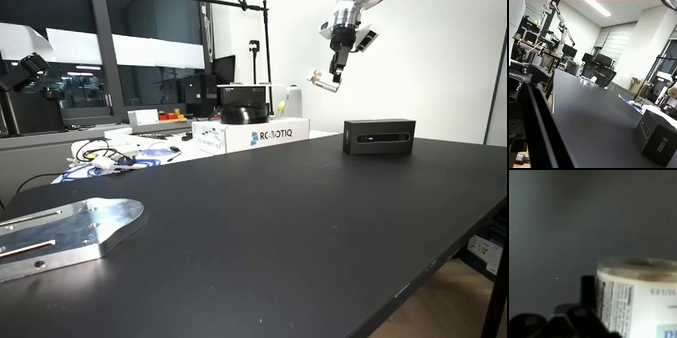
What's the range from the camera to the point at [655, 220] in centimeters? Just the number. -> 42
Estimate depth: the bottle seen at [650, 316]. (Unit: centimeters) Just the number. -> 14
What's the range from the camera to the point at [651, 207] in centimeters? Just the number. -> 40
the depth at the point at [656, 217] in centimeters? Just the number. -> 41
how far is it the point at [584, 247] to the bottle seen at [650, 316]
(Unit: centimeters) Just the number. -> 27
Can you tell how far the point at [559, 228] is from the camera in centimeters? Just the number. -> 39
Range to the point at [584, 247] in centimeters? Just the number. -> 41
Okay, how far behind the point at [602, 284] does the point at [605, 197] sit in centimeters? Just the number. -> 23
